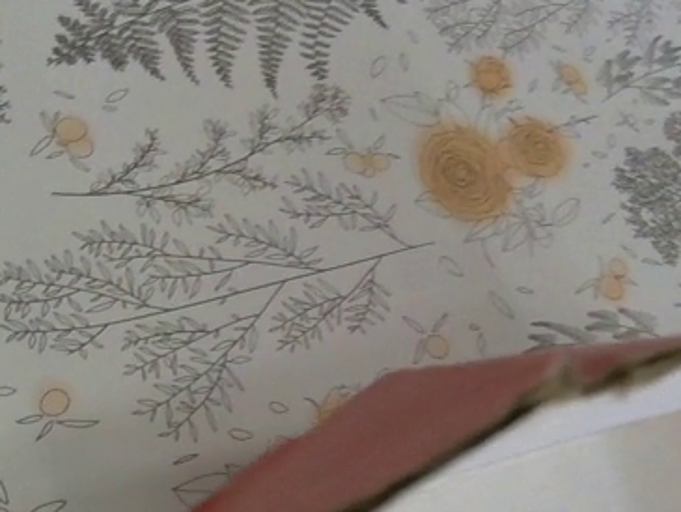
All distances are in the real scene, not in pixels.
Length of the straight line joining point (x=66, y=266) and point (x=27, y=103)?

Roughly 6.1 centimetres.

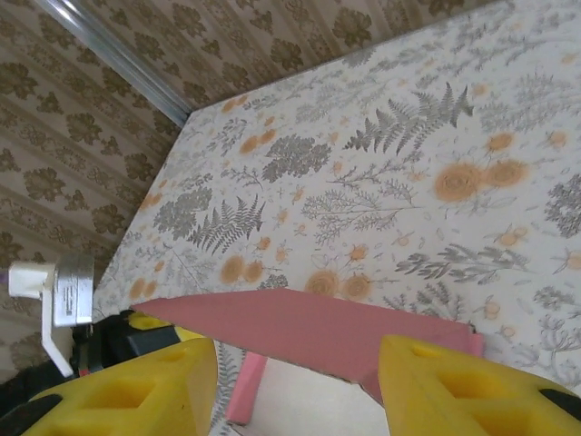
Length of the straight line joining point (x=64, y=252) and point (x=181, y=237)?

Roughly 29.6 centimetres.

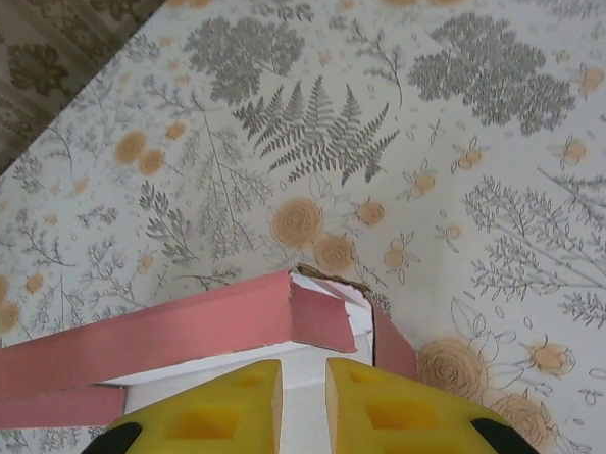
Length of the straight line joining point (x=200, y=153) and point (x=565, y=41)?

Roughly 30.6 centimetres.

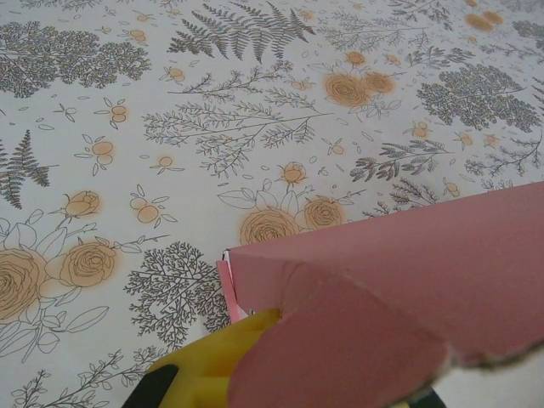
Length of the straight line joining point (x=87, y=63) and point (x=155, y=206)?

Roughly 14.6 centimetres.

